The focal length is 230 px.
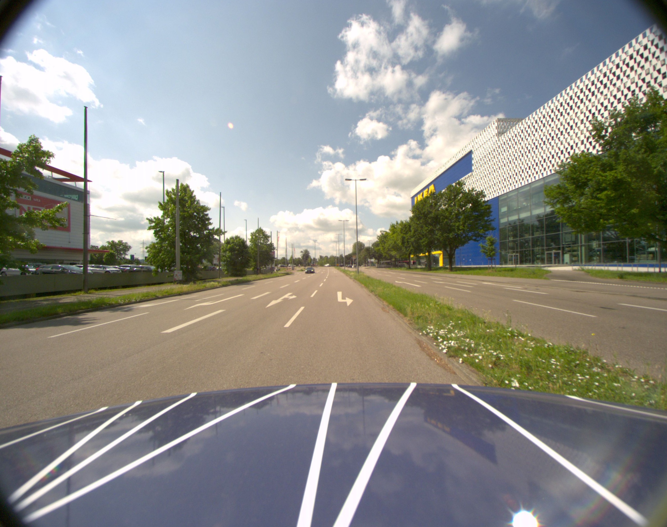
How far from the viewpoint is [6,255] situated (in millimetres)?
11268

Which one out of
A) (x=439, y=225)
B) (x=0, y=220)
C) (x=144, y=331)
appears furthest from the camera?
(x=439, y=225)

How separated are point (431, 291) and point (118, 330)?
1340 cm

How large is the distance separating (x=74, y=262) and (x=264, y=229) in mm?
67478

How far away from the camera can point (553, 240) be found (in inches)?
1978

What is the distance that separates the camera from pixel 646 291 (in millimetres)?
12684

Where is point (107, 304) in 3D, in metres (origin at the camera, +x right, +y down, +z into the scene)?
(-10.19, 1.69, 10.50)

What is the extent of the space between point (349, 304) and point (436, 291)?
616cm

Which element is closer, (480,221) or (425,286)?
(425,286)

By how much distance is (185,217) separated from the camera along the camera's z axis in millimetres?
24676

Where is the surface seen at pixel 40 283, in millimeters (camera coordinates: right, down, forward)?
(-20891, 1240, 16610)

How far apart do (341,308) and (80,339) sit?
7456 mm

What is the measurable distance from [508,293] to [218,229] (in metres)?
26.7

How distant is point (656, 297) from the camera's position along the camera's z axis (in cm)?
1081

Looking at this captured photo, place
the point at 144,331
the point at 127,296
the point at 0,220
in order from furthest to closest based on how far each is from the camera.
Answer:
the point at 127,296, the point at 0,220, the point at 144,331

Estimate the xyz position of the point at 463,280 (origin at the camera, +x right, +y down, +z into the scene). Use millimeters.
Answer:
(12931, 1468, 23630)

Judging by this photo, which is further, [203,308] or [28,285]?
[28,285]

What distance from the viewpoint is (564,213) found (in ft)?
68.4

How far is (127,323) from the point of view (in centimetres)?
767

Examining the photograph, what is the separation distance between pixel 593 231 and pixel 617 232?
3.33 metres

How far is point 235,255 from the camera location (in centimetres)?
3709

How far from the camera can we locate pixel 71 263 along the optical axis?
2608 inches

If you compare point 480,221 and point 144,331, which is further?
point 480,221
